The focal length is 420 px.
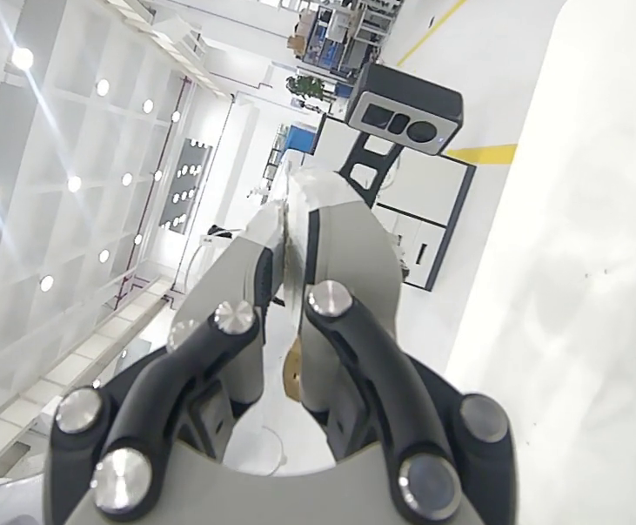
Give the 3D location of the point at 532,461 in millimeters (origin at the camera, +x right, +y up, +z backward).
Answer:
(202, -186, -444)

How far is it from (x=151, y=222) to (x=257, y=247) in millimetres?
6990

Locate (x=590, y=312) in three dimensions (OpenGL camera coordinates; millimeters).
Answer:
(248, -43, -419)

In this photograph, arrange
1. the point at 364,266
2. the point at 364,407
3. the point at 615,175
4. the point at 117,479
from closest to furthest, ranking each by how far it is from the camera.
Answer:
the point at 117,479 < the point at 364,407 < the point at 364,266 < the point at 615,175

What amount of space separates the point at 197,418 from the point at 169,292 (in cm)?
686.1

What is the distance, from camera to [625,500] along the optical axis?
1.112 feet

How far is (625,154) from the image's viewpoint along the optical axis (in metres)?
0.42

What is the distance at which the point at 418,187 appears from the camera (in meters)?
2.20

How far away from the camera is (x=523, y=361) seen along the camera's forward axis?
1.616 feet

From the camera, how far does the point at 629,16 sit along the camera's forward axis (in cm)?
44.3

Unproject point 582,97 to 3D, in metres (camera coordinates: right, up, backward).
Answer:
(0.309, 0.191, -0.496)

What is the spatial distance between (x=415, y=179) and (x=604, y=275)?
1.85 m

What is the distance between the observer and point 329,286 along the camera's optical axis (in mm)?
91

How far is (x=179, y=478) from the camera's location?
0.06 meters

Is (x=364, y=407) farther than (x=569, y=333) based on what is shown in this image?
No

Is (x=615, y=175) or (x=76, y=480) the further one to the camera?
(x=615, y=175)

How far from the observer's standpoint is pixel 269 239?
10.8 cm

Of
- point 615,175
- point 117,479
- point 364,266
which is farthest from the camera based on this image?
point 615,175

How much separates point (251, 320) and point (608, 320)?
0.41m

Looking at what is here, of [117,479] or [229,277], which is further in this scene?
[229,277]

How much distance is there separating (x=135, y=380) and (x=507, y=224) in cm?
58.8

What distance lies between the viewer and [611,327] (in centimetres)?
39.1

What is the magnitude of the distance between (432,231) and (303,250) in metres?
2.23
